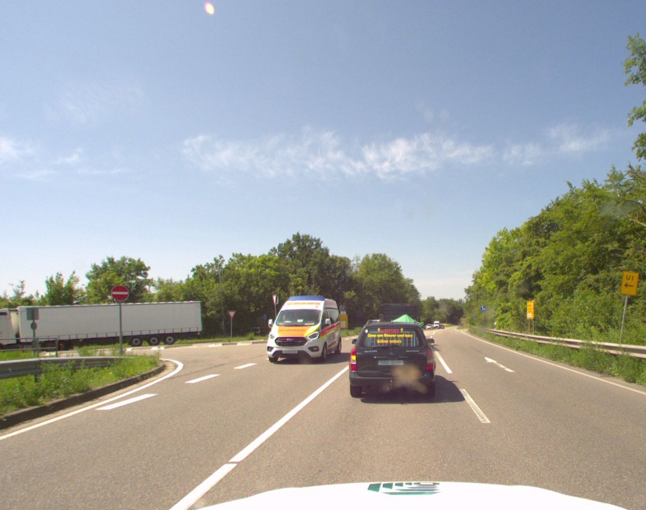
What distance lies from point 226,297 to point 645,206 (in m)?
44.2

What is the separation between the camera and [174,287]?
2159 inches

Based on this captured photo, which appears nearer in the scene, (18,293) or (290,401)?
(290,401)

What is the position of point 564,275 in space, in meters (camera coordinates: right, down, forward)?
(13.21, 1.01, 22.43)

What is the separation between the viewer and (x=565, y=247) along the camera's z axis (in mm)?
21988

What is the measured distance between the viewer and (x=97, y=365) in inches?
439

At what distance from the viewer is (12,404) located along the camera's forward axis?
784cm

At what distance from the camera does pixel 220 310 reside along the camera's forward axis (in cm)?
5449

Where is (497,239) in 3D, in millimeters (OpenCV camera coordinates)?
(21048, -1925, 51231)

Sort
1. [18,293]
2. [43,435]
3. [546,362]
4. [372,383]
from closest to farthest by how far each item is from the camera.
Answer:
[43,435] < [372,383] < [546,362] < [18,293]

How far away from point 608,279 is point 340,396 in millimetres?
14058

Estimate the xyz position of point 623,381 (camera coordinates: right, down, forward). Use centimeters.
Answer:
(688, 282, 889)

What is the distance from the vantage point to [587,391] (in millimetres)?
7861

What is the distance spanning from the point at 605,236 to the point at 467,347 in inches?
332

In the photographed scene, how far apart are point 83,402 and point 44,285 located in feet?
143

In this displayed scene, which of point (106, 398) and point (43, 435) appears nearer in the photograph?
point (43, 435)

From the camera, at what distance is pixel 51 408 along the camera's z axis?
8165 millimetres

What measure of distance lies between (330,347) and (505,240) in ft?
133

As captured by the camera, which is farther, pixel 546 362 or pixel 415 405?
pixel 546 362

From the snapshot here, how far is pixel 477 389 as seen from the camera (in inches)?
339

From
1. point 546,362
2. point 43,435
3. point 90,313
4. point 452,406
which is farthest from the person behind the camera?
point 90,313

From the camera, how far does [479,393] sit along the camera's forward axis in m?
7.99

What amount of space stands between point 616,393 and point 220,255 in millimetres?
57727
